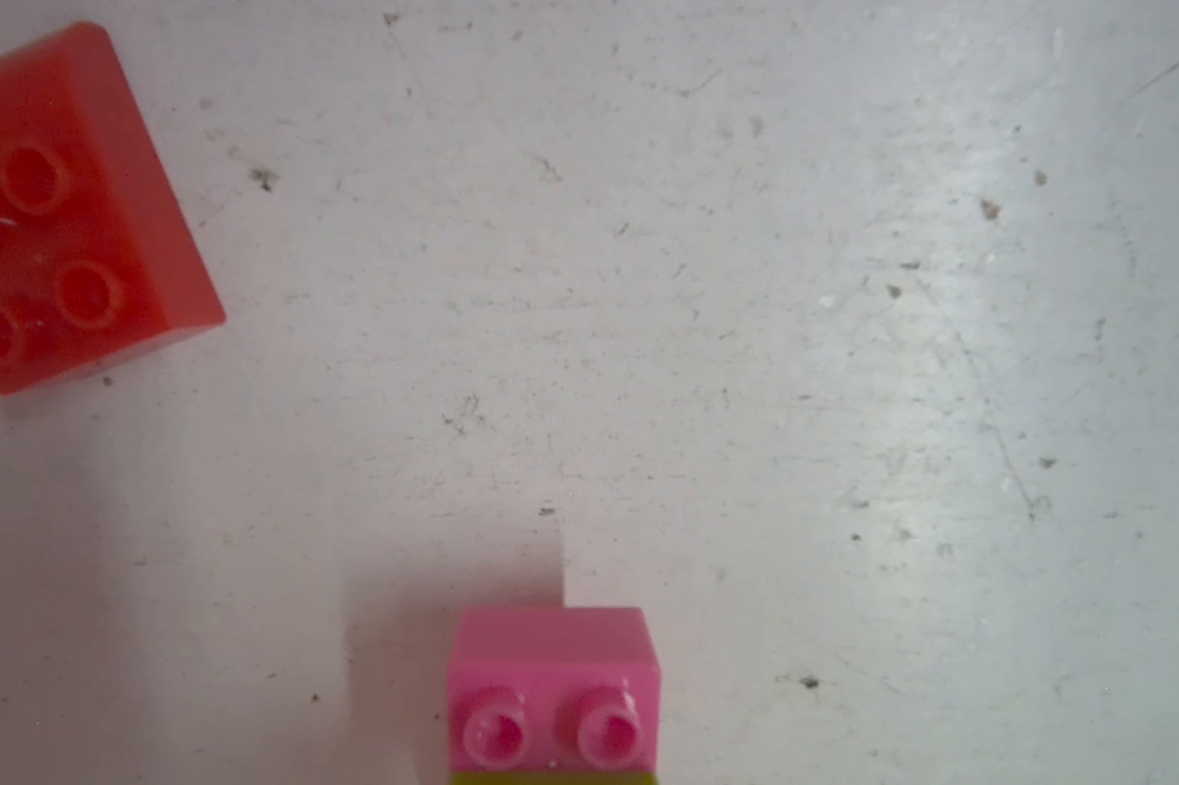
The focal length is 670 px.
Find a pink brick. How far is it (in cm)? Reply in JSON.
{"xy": [550, 670], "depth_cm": 9.4}
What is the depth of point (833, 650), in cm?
13.9
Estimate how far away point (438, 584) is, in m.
0.134
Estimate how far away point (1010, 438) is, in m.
0.128
